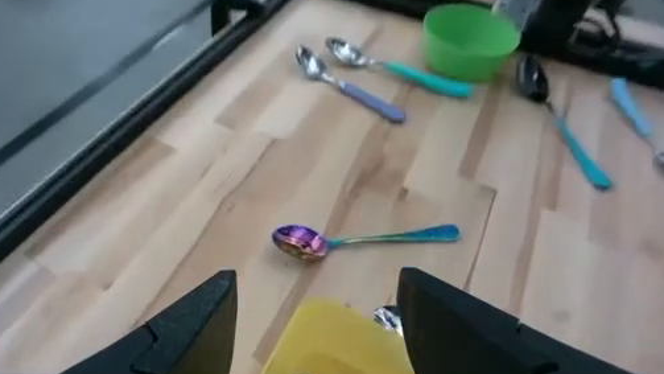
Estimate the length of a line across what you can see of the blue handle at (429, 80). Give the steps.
True size ~ 10.7 cm
Endpoints: (388, 69), (472, 93)
Apparent size = sqrt((472 - 388)**2 + (93 - 69)**2) = 87 px
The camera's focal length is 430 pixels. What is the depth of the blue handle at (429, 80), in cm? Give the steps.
Distance from the camera = focal length * true size / apparent size = 430 * 10.7 / 87 = 52.9 cm
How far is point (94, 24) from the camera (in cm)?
233.9
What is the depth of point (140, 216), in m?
0.40
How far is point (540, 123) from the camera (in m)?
0.50
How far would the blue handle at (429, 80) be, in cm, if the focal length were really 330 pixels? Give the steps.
Distance from the camera = focal length * true size / apparent size = 330 * 10.7 / 87 = 40.6 cm
